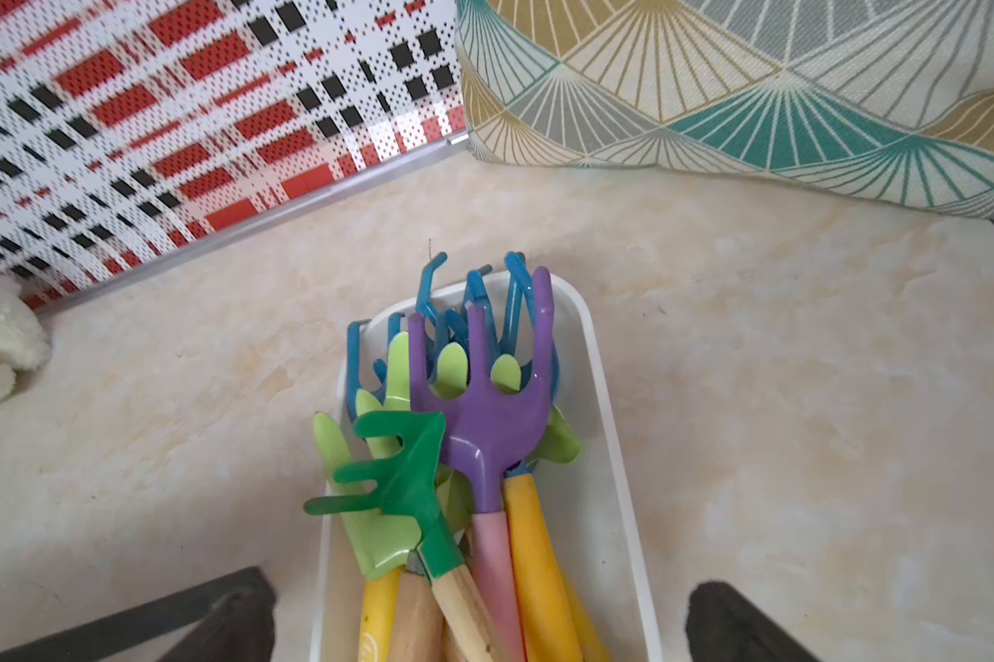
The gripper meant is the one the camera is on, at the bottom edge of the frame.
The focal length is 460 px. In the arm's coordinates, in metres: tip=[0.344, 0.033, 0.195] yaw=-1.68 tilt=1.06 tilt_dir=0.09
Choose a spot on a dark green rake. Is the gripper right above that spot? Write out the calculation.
Dark green rake: pixel (404, 481)
Where the gripper would land: (575, 653)
Error right in the picture ≈ -0.067 m
Error up in the picture ≈ 0.065 m
Picture right, in the arm's axes = (cos(yaw), sin(yaw)) = (cos(-1.68), sin(-1.68)) = (-0.109, -0.994)
Picture up, in the arm's axes = (-sin(yaw), cos(yaw)) = (0.994, -0.109)
Move = error right × picture right + error up × picture up = -0.067 × (-0.109, -0.994) + 0.065 × (0.994, -0.109) = (0.072, 0.060) m
New position = tip + move = (0.344, 0.033) + (0.072, 0.060) = (0.416, 0.093) m
Distance to move = √(0.072² + 0.060²) = 0.094 m
Lined up (within 0.02 m)? 0.094 ≥ 0.02, so no
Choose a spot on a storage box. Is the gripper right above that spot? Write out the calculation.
Storage box: pixel (623, 526)
Where the gripper would land: (575, 653)
Error right in the picture ≈ 0.029 m
Error up in the picture ≈ 0.044 m
Picture right, in the arm's axes = (cos(yaw), sin(yaw)) = (cos(-1.68), sin(-1.68)) = (-0.109, -0.994)
Picture up, in the arm's axes = (-sin(yaw), cos(yaw)) = (0.994, -0.109)
Move = error right × picture right + error up × picture up = 0.029 × (-0.109, -0.994) + 0.044 × (0.994, -0.109) = (0.041, -0.034) m
New position = tip + move = (0.344, 0.033) + (0.041, -0.034) = (0.385, -0.001) m
Distance to move = √(0.041² + (-0.034)²) = 0.053 m
Lined up (within 0.02 m)? 0.053 ≥ 0.02, so no
